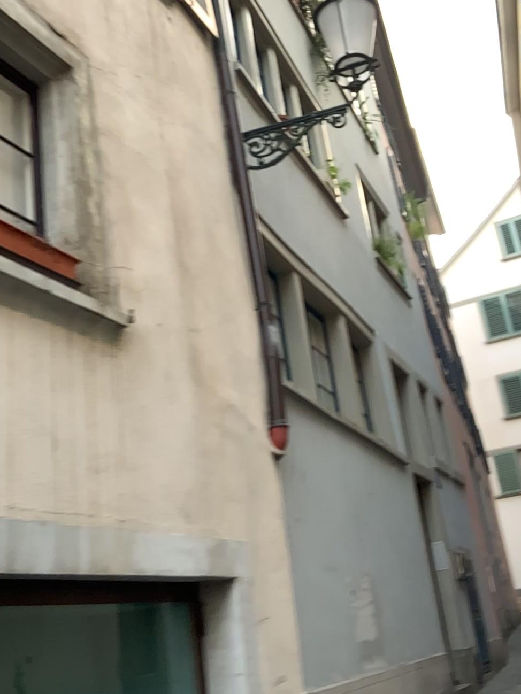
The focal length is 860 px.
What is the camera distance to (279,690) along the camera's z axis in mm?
4361

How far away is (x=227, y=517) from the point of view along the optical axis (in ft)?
14.6

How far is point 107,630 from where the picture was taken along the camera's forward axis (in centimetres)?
436

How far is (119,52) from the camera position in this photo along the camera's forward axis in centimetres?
481

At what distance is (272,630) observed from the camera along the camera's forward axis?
4.45 metres

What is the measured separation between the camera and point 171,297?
447 centimetres

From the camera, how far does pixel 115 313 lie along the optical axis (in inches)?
151

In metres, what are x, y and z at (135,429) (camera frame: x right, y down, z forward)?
(-0.56, 0.37, 3.86)

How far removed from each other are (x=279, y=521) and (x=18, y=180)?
2370mm

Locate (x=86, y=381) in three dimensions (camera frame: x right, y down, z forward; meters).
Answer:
(-0.73, 0.14, 3.62)

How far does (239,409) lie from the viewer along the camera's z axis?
16.0ft

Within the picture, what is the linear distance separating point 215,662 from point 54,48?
3.06m

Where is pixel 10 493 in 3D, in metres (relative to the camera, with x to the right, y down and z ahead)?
(-0.88, 0.52, 3.07)

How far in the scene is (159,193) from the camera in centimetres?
471
